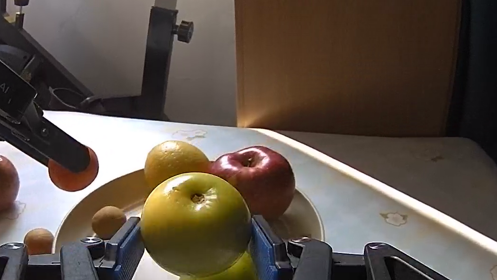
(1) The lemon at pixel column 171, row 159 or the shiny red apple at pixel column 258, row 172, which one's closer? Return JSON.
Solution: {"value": "shiny red apple"}
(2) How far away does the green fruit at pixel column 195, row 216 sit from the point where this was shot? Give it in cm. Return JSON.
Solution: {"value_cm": 11.7}
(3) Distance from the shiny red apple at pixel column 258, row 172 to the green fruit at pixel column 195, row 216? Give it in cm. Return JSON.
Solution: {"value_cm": 13.3}
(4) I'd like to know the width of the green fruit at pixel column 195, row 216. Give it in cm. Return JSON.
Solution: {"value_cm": 3.9}
